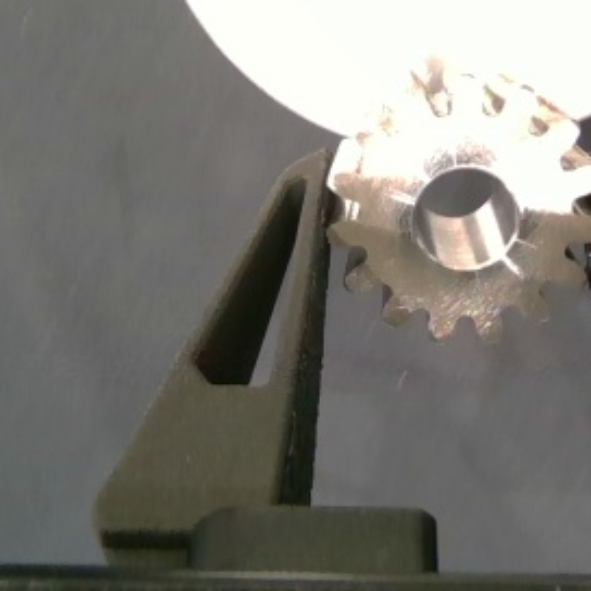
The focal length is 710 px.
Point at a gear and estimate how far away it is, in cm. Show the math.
Location: (479, 244)
Edges: (385, 288), (561, 111)
Apparent size = √((561 - 385)² + (288 - 111)²) = 250 px
Actual size ≈ 3.7 cm
Depth = focal length × actual size / apparent size = 710 × 3.7 / 250 = 10.5 cm
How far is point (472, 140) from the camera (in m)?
0.103
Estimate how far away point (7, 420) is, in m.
0.199
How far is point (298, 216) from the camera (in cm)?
10.5
